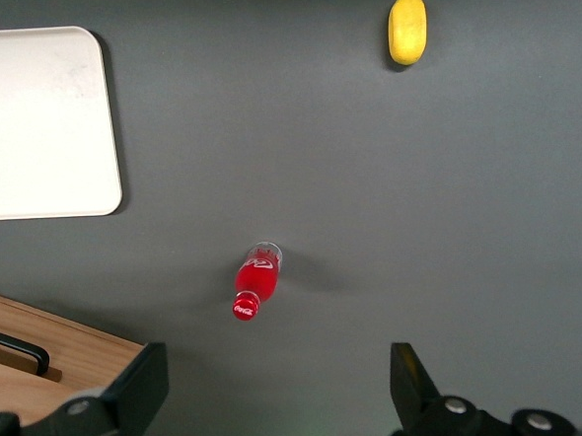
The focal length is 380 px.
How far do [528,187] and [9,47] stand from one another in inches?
31.33

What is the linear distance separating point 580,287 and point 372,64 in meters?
0.48

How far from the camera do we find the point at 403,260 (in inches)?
23.45

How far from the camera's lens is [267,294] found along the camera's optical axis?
47.5 cm

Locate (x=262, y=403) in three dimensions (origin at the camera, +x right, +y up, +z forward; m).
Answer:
(-0.048, -0.321, 0.651)

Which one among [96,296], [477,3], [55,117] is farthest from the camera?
[96,296]

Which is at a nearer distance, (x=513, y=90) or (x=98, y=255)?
(x=513, y=90)

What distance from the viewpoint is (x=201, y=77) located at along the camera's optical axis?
1.825 ft

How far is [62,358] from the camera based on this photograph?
0.55 metres

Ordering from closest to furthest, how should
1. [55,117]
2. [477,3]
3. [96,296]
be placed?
[477,3]
[55,117]
[96,296]

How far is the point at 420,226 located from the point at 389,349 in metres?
0.21

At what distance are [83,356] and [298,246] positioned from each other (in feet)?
1.19

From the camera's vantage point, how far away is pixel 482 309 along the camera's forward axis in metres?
0.61

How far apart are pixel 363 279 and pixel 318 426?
0.28 meters

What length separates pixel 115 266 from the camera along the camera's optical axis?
24.24 inches

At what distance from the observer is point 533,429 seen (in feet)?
0.28

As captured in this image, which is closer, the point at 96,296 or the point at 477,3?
the point at 477,3

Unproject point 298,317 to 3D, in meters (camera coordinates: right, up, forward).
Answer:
(0.012, -0.162, 0.619)

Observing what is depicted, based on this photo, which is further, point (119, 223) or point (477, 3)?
point (119, 223)

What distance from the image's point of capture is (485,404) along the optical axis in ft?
2.09

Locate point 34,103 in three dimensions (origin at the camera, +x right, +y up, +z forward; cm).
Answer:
(-38.4, 17.2, 57.1)

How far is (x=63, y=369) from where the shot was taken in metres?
0.53

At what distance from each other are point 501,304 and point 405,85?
0.38 meters
